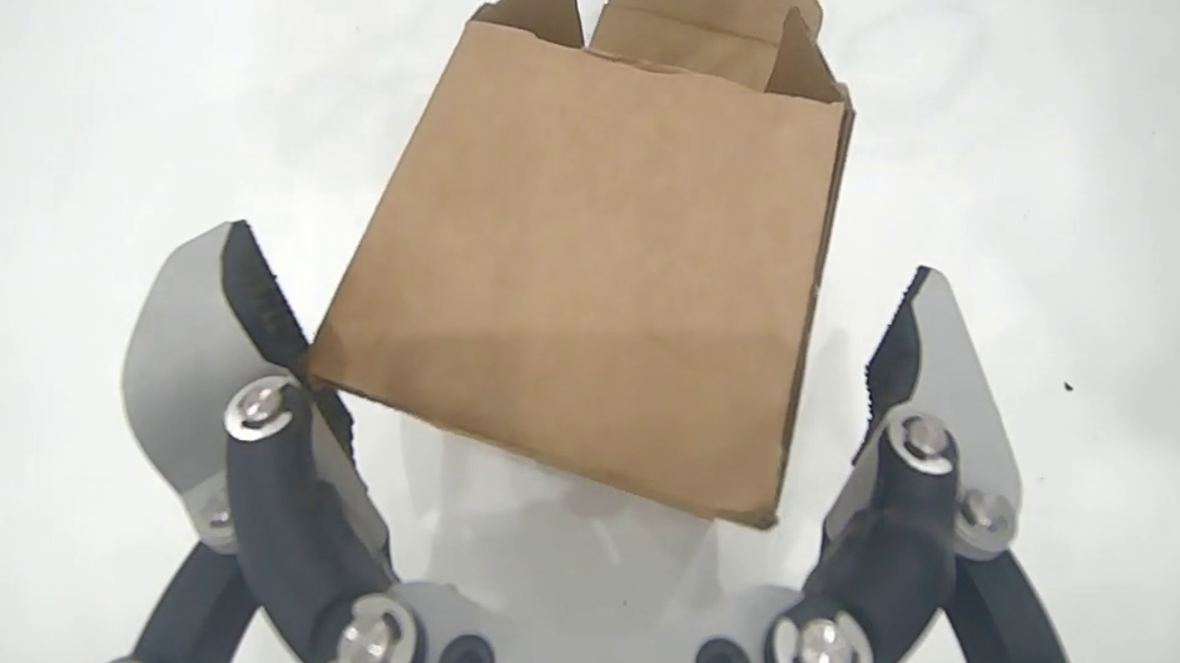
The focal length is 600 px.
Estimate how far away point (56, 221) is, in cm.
20.7
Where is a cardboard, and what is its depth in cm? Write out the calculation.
Location: (581, 277)
Opposite edges: (409, 141), (819, 275)
Size in the image = √((819 − 409)² + (275 − 141)²) = 431 px
Physical size ≈ 7.8 cm
Distance from the camera = focal length × physical size / size in the image = 600 × 7.8 / 431 = 10.9 cm
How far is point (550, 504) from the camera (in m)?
0.160
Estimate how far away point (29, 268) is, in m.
0.201
